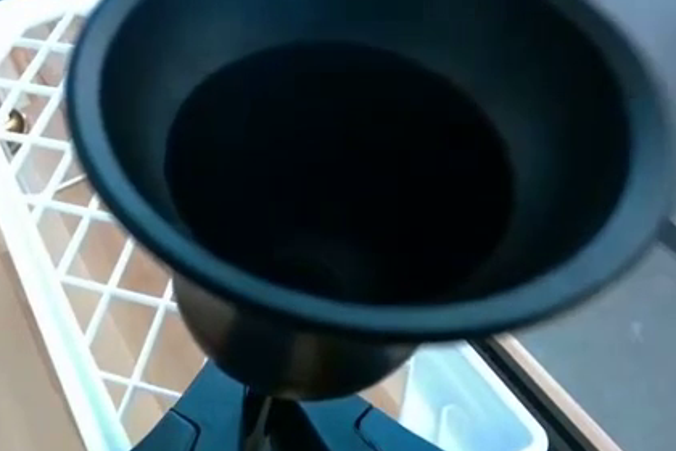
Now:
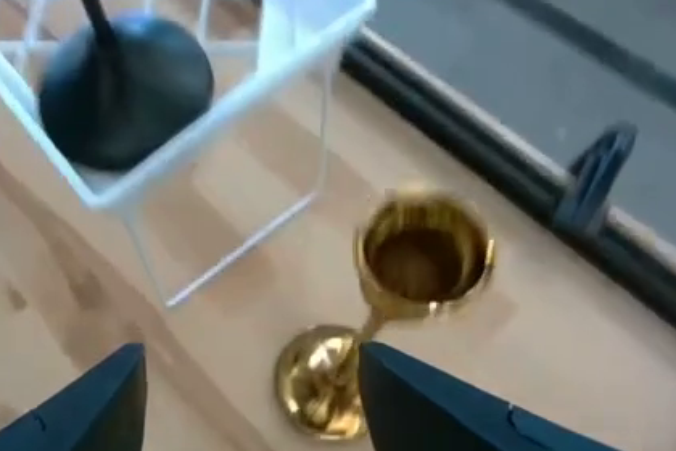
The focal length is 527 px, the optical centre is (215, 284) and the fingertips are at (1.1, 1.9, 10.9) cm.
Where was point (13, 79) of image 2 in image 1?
[105, 408]
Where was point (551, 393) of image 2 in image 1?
out of view
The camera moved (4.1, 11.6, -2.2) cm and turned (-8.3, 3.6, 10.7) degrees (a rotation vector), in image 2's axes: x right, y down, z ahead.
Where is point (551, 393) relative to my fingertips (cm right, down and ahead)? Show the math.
Same point in image 1: out of view, so can't triangulate
Depth ≈ 29.3 cm
Right of the camera ≈ 18.9 cm
Down from the camera ≈ 6.1 cm
Offset = (right, down, depth) - fingertips = (18.9, 6.1, 29.3) - (1.1, 1.9, 10.9) = (17.8, 4.2, 18.4) cm
Between the fingers? no
